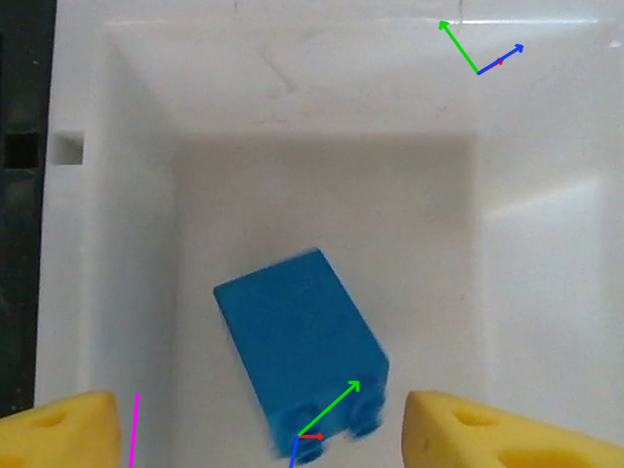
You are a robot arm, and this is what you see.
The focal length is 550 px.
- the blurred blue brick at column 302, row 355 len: 4.6 cm
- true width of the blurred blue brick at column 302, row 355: 3.2 cm
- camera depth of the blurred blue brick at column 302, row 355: 13.3 cm
